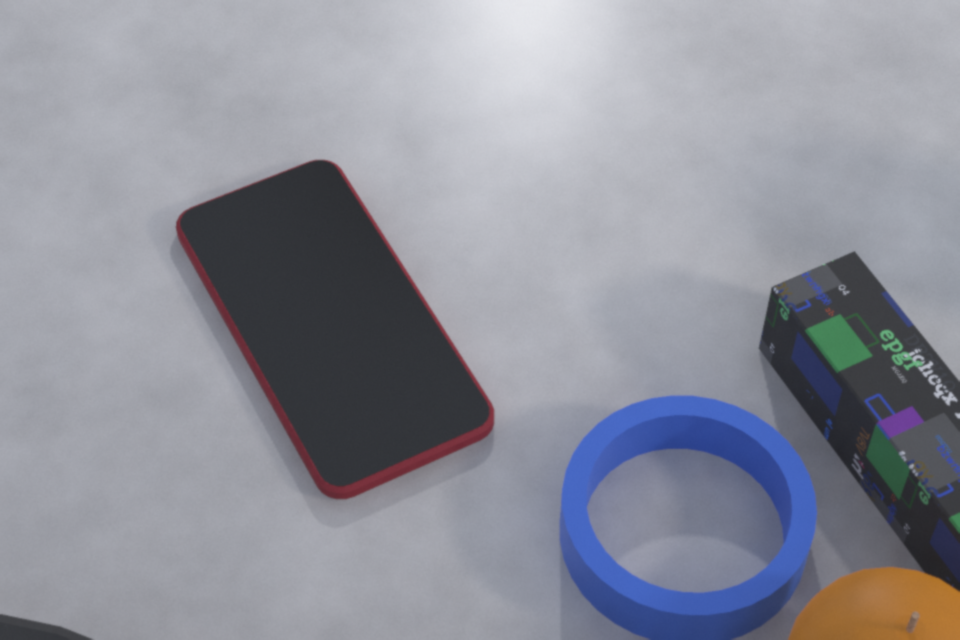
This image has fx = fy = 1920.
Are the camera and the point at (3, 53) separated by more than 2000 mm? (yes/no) No
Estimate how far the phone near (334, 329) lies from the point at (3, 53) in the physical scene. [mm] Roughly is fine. Approx. 225 mm
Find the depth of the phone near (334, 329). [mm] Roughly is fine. Approx. 775 mm
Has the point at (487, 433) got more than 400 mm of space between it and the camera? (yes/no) Yes
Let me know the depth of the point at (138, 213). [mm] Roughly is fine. Approx. 820 mm
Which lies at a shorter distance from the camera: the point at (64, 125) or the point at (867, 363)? The point at (867, 363)
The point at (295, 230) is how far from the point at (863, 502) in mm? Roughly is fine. Approx. 258 mm
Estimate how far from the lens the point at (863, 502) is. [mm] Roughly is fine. Approx. 738 mm
